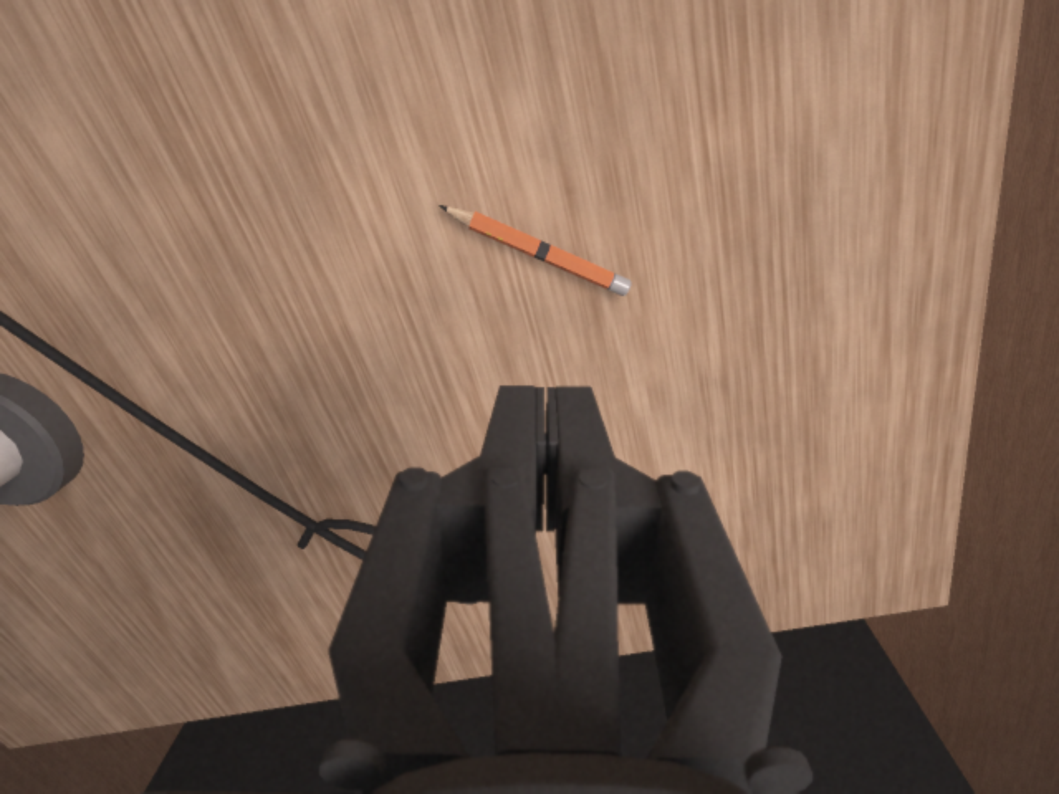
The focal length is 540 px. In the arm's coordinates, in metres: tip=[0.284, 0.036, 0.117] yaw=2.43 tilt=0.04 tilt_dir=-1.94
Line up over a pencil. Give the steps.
Pencil: pixel (541, 250)
Where the gripper would land: (543, 258)
Offset right in the picture ≈ -0.001 m
Offset up in the picture ≈ 0.004 m
Picture right, in the arm's axes = (cos(yaw), sin(yaw)) = (cos(2.43), sin(2.43)) = (-0.757, 0.653)
Picture up, in the arm's axes = (-sin(yaw), cos(yaw)) = (-0.653, -0.757)
Move = offset right × picture right + offset up × picture up = -0.001 × (-0.757, 0.653) + 0.004 × (-0.653, -0.757) = (-0.002, -0.004) m
New position = tip + move = (0.284, 0.036) + (-0.002, -0.004) = (0.282, 0.032) m
Length of the move = √((-0.002)² + (-0.004)²) = 0.004 m
Lined up already (within 0.02 m)? 0.004 < 0.02, so yes
